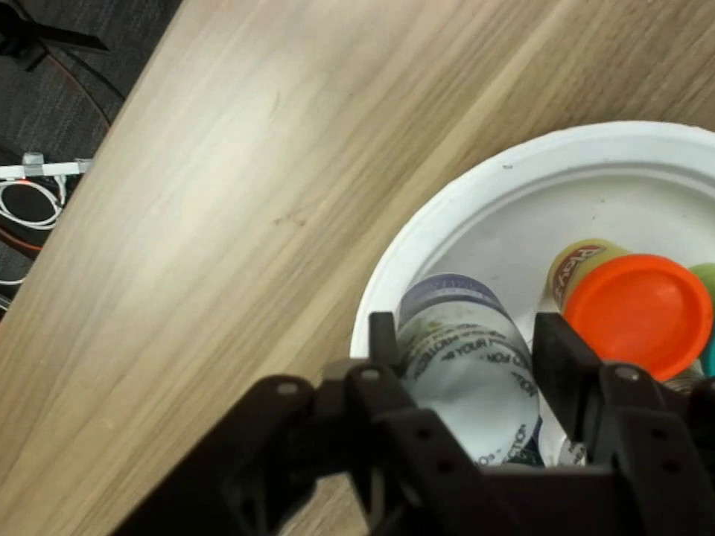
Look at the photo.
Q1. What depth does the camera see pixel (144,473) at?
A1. 0.302 metres

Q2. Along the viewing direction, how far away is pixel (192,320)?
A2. 0.272 metres

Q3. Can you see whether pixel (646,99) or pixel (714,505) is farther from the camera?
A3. pixel (646,99)

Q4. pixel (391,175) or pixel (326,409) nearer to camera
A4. pixel (326,409)

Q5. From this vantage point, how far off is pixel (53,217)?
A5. 1.375 metres

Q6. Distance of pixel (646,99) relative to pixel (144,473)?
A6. 0.310 metres

